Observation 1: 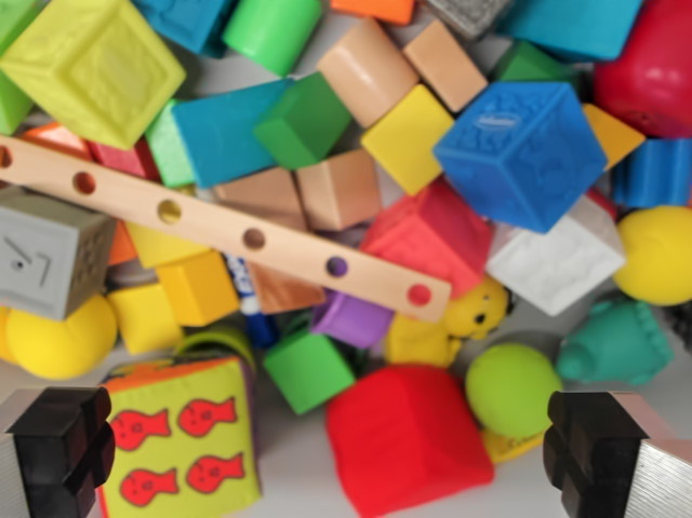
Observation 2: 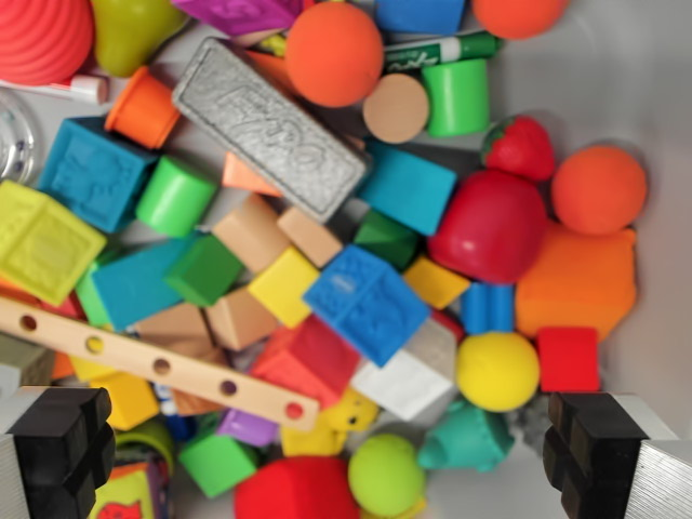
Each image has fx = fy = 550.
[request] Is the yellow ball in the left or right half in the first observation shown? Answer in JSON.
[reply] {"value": "left"}
